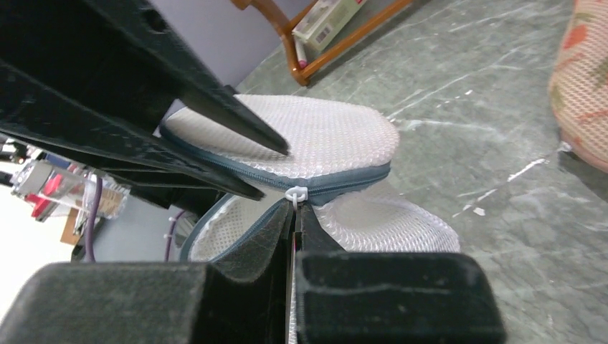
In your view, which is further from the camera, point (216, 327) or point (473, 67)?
point (473, 67)

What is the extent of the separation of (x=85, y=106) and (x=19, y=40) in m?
0.029

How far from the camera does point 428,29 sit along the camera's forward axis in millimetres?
391

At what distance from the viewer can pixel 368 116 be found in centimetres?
20.3

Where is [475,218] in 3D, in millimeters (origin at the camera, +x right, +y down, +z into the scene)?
(137, 40, 257)

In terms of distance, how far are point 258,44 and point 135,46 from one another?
0.563 metres

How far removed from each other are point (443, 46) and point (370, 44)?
0.385ft

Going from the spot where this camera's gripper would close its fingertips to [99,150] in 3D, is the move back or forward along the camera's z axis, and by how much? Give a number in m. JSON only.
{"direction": "back", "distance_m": 0.030}

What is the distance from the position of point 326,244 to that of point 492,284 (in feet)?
0.659

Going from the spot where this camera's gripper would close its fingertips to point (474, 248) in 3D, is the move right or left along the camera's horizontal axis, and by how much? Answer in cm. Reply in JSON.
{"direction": "right", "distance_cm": 13.7}

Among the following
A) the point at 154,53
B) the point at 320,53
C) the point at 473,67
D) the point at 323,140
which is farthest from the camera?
the point at 320,53

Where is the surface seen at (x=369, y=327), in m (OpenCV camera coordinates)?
(0.006, 0.015, 0.029)

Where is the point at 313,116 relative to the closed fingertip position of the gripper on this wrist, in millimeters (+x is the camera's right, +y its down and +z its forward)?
(8, -53, 47)

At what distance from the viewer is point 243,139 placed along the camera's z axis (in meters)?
0.165

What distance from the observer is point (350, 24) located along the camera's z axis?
47.6cm

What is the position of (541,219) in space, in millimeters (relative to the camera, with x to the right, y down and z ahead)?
(172, 36, 228)

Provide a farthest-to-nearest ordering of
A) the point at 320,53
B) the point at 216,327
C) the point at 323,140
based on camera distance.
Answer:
the point at 320,53
the point at 323,140
the point at 216,327

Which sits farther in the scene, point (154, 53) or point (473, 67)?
point (473, 67)

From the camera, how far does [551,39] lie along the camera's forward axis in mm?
287

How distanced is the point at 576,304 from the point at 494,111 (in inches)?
6.65

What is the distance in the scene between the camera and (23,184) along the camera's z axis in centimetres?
61.7

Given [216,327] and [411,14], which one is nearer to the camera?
[216,327]

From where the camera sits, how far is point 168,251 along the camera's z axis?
519 millimetres

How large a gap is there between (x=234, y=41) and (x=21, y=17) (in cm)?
56.5

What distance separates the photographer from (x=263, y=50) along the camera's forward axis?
0.654 metres

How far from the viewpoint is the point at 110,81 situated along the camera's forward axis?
13.3 centimetres

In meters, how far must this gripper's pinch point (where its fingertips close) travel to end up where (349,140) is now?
0.052
